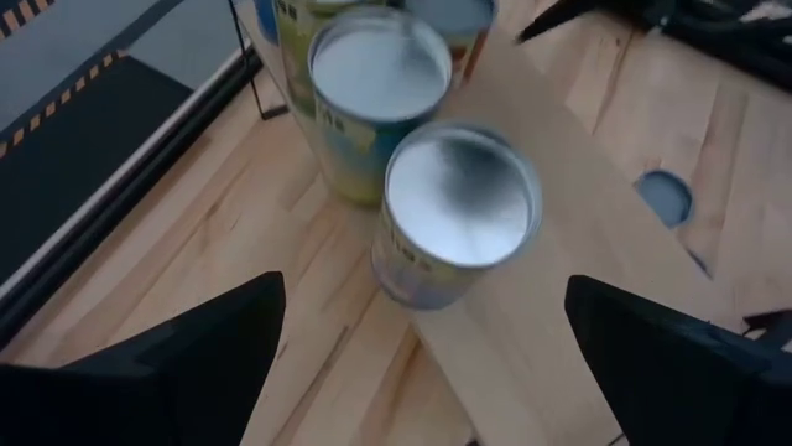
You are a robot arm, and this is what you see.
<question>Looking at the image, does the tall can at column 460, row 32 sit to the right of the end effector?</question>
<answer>Yes</answer>
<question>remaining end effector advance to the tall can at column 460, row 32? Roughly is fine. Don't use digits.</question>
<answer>Eighteen centimetres</answer>
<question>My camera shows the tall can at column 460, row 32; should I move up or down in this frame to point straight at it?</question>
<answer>Up</answer>
